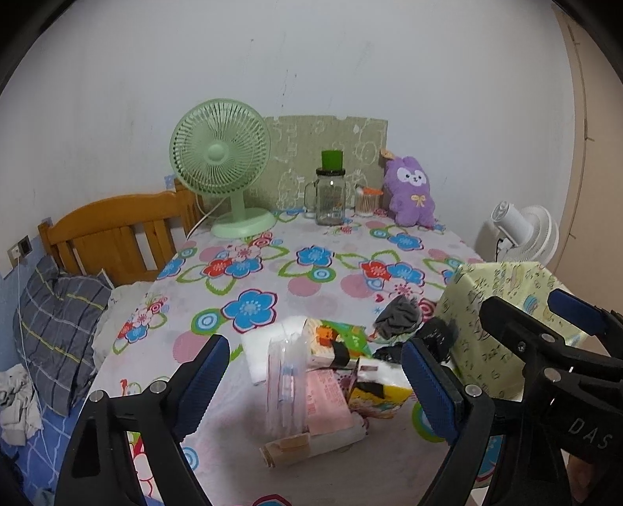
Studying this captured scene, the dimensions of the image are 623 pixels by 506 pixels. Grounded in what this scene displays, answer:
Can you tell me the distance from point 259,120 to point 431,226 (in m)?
0.506

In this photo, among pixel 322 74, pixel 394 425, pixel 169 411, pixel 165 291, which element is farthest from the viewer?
pixel 322 74

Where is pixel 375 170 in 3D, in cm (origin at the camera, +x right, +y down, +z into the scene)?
(19.3, -25.2, 68.7)

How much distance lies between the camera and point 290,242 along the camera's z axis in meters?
0.531

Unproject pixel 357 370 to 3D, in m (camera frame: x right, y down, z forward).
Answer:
(0.037, 0.093, 0.174)

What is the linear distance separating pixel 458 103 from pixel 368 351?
804mm

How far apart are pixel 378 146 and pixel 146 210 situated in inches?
29.48

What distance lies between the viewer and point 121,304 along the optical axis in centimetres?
46.0

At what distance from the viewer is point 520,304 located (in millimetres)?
284

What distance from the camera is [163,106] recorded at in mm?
530

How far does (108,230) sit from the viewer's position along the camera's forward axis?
0.656 meters

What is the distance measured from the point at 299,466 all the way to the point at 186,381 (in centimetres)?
16.4

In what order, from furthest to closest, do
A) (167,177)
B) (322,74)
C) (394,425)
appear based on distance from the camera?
(167,177)
(322,74)
(394,425)

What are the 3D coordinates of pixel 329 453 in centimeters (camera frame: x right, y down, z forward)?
(1.6, 17.8, 16.2)

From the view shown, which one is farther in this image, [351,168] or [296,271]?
[351,168]

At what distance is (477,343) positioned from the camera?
192 millimetres

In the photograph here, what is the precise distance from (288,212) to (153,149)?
19.22 inches

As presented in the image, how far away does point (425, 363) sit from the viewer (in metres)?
0.079

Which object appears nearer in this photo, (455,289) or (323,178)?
(455,289)

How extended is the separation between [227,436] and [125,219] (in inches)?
31.18

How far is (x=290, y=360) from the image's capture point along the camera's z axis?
22.2 centimetres

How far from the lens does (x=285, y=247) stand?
0.510 metres

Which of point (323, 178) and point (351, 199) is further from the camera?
point (351, 199)
